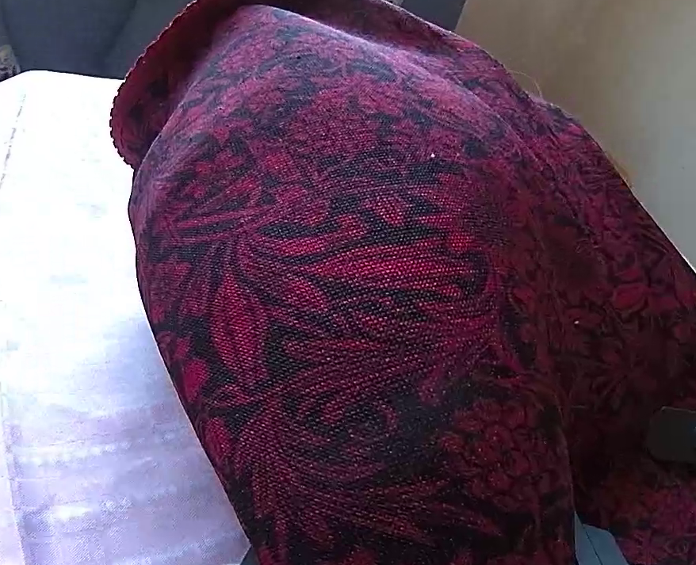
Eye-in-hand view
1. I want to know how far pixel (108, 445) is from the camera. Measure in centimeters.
Approx. 14.4 centimeters.
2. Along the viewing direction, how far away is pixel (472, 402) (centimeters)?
Approx. 7.5 centimeters.
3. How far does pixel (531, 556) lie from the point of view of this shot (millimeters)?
Approx. 71 millimeters.
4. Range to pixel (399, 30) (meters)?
Approx. 0.126 meters.
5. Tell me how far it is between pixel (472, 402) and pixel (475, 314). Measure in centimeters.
Approx. 1.5 centimeters.
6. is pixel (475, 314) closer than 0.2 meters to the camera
Yes.
